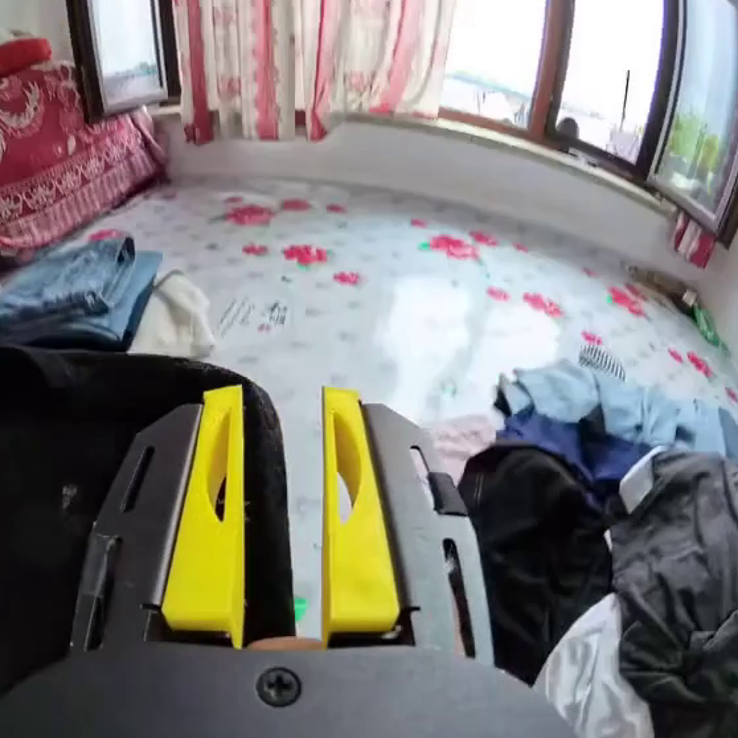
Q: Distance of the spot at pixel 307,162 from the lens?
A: Roughly 156.9 cm.
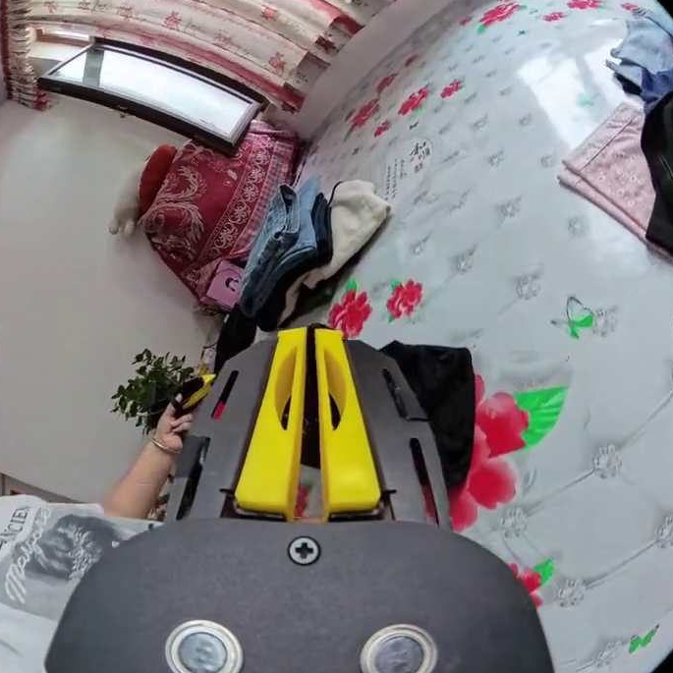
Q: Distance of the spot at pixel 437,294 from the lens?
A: Roughly 46.0 cm.
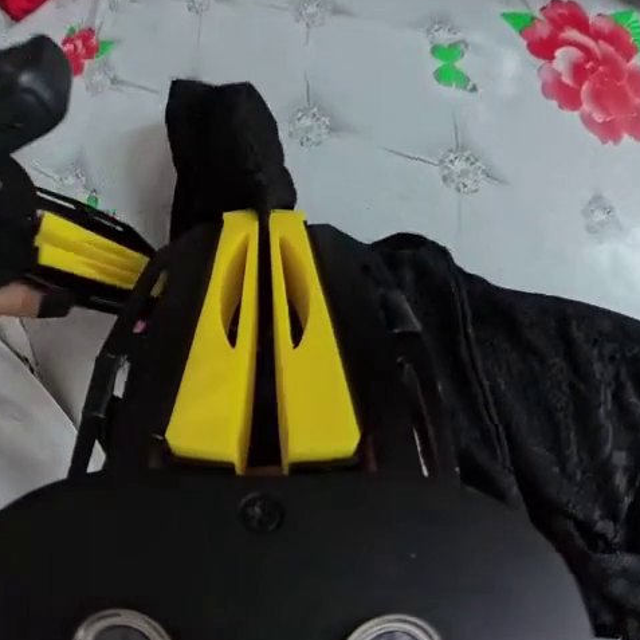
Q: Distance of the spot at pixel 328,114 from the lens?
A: Roughly 26.9 cm.
